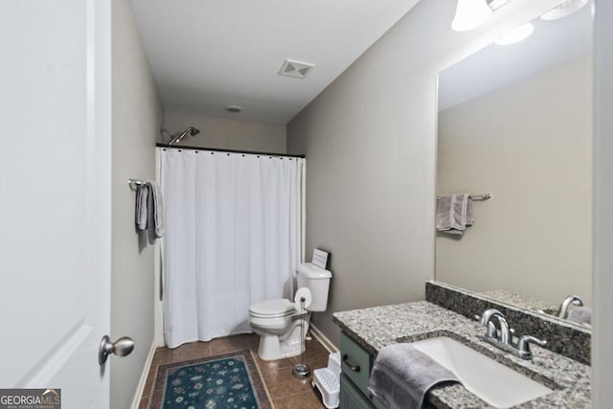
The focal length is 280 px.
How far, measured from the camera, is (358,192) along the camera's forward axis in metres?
2.12

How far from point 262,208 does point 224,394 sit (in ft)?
5.52

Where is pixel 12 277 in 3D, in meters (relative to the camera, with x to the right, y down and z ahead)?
(-0.44, 0.11, 0.41)

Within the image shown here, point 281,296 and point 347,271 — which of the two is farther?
point 281,296

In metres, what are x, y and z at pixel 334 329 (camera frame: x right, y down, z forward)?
(0.25, 1.10, 2.43)

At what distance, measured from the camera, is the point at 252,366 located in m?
2.26

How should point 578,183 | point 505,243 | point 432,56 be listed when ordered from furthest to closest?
point 432,56, point 505,243, point 578,183

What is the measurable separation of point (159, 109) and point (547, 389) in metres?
3.39

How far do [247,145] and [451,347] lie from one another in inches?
127

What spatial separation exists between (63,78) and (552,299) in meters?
1.54

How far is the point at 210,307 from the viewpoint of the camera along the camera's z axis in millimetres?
2768

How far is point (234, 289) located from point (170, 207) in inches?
41.2

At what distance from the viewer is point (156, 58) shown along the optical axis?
2160 mm

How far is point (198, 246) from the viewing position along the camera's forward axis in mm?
2762

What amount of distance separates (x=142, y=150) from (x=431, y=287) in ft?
6.67

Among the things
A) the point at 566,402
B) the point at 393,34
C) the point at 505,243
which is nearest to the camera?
the point at 566,402

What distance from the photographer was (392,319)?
122 cm

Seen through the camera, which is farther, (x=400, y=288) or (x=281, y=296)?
(x=281, y=296)

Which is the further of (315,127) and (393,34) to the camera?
(315,127)

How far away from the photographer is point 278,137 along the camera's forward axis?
384 cm

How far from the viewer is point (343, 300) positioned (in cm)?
232

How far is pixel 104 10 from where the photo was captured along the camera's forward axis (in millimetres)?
763

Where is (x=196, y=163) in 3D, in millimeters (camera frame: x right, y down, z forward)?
(-1095, -411, 2779)
